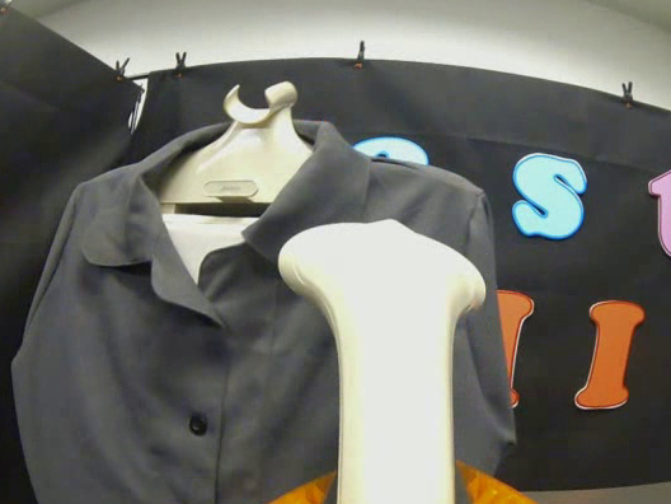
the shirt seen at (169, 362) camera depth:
299 millimeters
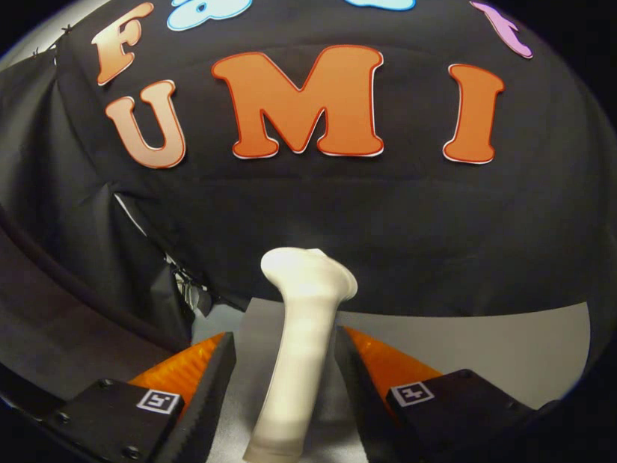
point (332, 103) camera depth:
382 millimeters
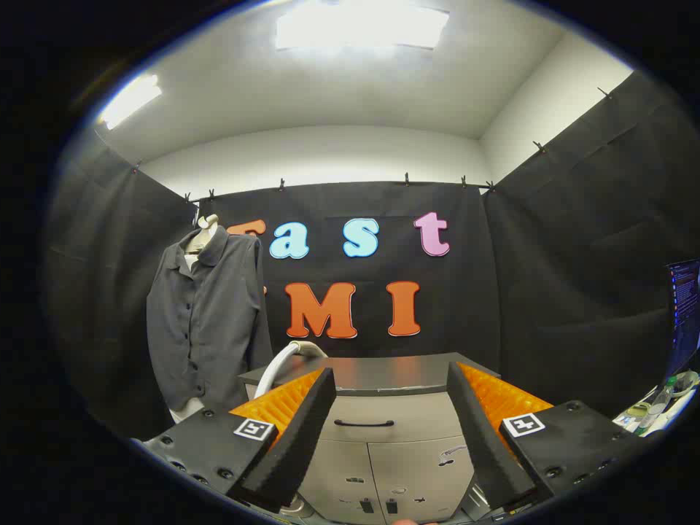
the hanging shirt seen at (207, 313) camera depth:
567 millimeters
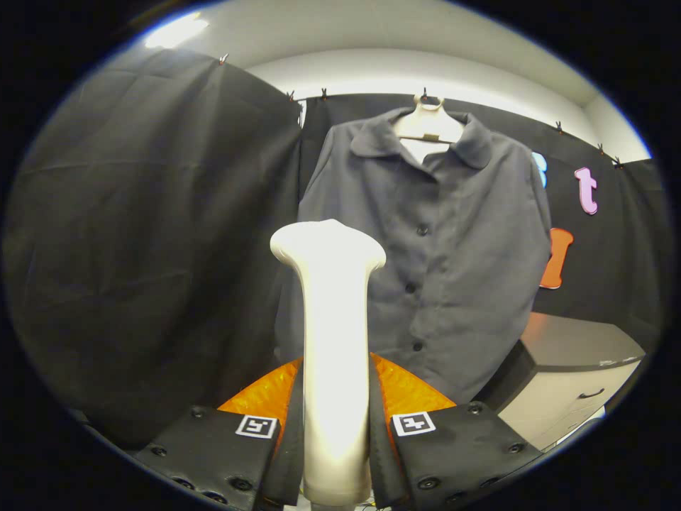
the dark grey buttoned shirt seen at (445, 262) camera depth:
321 millimeters
